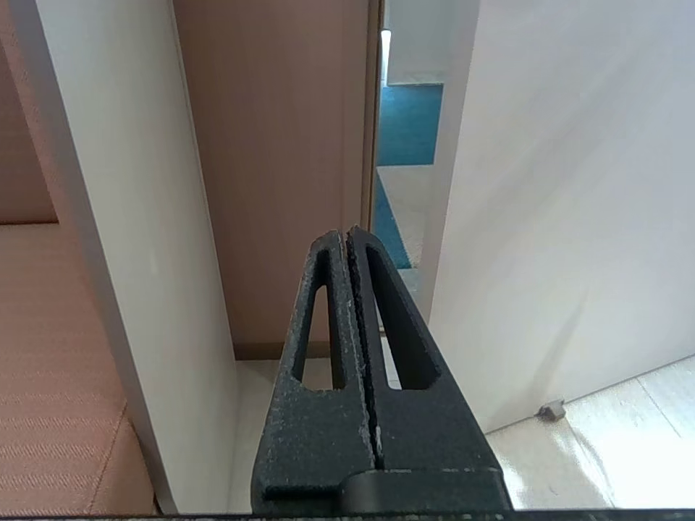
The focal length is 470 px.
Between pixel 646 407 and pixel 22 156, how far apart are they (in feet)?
4.34

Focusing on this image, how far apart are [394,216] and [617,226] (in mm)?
936

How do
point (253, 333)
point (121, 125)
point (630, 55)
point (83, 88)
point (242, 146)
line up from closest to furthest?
point (83, 88)
point (121, 125)
point (630, 55)
point (242, 146)
point (253, 333)

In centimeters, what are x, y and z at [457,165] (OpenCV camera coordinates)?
(14.7, -12.9, 65.4)

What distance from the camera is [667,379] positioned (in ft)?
3.54

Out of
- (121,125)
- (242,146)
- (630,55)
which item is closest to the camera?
(121,125)

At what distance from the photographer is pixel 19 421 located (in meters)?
0.45

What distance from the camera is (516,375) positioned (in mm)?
932

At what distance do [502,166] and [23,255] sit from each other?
0.78 metres

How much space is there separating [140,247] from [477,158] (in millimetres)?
451

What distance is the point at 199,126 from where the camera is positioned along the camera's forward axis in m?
0.83

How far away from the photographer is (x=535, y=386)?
975 millimetres

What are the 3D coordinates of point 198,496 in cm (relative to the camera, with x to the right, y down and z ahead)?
(-21.1, 33.4, 64.2)

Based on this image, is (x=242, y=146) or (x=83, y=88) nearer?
(x=83, y=88)

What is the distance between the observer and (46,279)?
687 millimetres

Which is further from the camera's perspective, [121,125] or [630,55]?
[630,55]

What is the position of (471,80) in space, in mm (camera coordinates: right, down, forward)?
(152, -222, 600)

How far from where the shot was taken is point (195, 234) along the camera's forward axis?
0.77 metres

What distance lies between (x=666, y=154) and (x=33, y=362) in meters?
0.94

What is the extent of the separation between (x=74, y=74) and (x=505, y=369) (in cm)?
83.1

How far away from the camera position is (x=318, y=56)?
0.82m

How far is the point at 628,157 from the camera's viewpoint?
2.467ft
